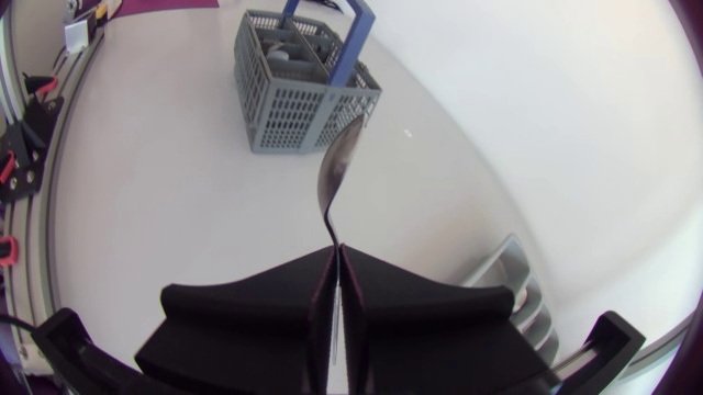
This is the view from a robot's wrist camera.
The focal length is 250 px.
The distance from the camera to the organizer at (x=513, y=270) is 370 mm.
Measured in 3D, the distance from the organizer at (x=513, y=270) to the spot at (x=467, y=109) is 473 mm.
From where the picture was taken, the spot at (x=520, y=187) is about 560 mm away.
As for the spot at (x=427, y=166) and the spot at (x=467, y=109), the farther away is the spot at (x=467, y=109).
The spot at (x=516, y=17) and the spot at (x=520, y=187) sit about 479 mm from each other.
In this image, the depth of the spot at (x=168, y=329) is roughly 36 mm.
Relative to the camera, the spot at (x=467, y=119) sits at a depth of 651 mm.
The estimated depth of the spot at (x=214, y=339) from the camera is 38 mm.
